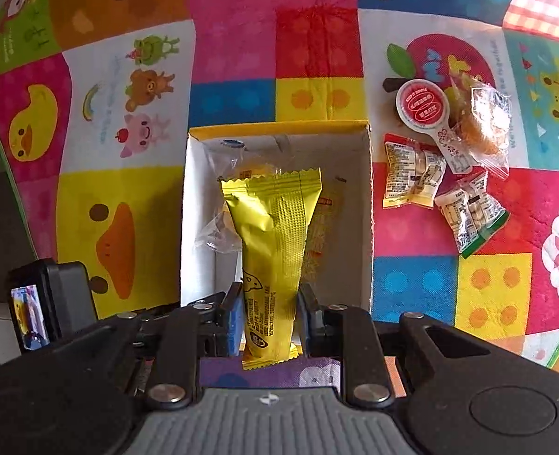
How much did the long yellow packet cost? The photo can't tell that.
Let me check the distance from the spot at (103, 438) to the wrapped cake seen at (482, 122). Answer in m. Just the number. 0.370
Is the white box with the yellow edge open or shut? The box is open, with its inside visible from above.
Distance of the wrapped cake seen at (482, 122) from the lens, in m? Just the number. 0.296
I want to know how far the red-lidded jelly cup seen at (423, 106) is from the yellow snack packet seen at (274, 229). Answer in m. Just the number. 0.292
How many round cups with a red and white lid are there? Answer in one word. One
